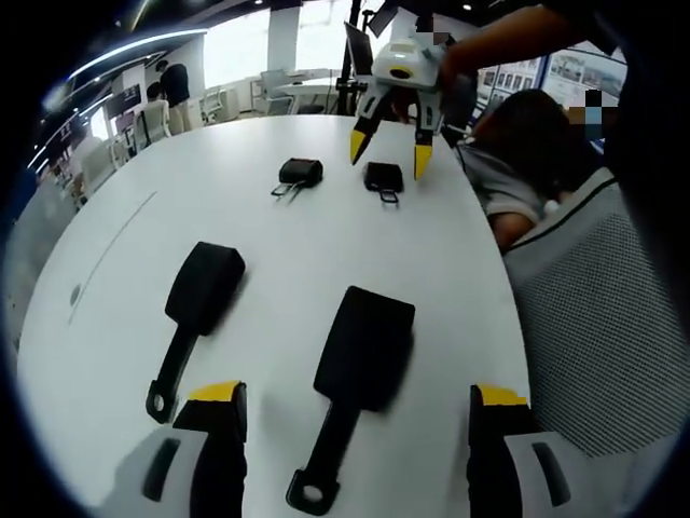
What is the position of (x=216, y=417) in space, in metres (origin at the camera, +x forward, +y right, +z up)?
(0.063, -0.053, -0.054)

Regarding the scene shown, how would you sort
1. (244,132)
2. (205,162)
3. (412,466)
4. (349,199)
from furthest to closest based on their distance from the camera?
(244,132) → (205,162) → (349,199) → (412,466)

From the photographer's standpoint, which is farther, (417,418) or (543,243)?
(543,243)

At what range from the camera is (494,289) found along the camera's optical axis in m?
0.198

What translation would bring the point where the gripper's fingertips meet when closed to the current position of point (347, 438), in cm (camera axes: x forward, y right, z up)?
(0.1, -0.8, -4.4)

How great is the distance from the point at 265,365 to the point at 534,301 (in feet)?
0.877

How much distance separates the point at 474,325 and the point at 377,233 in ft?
0.426

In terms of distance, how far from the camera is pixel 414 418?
12.8 centimetres

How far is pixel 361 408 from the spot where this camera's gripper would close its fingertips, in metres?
0.020

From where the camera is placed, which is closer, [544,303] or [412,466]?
[412,466]

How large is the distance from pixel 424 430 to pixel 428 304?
0.331ft

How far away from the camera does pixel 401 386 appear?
142mm

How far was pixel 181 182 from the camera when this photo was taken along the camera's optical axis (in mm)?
294

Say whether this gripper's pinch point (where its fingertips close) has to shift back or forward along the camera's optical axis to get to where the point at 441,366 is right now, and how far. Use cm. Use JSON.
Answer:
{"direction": "forward", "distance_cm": 3.6}

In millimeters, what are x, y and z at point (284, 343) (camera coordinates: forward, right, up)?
(154, -51, -49)

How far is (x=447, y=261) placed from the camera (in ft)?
0.704

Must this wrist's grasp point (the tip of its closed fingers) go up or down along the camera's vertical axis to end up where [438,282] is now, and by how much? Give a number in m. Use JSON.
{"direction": "up", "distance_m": 0.052}

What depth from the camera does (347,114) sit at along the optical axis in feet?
2.611

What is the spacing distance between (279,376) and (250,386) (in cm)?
2.3

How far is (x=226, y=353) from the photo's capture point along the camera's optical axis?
14.4 cm

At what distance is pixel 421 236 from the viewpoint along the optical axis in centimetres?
23.4

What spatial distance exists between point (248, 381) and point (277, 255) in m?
0.116

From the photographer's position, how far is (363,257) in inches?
8.25

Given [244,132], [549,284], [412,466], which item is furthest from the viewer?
[244,132]

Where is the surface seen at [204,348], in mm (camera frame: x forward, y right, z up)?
(143, -118, -57)

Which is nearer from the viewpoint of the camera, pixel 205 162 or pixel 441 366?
pixel 441 366

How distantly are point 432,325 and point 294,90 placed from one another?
2180mm
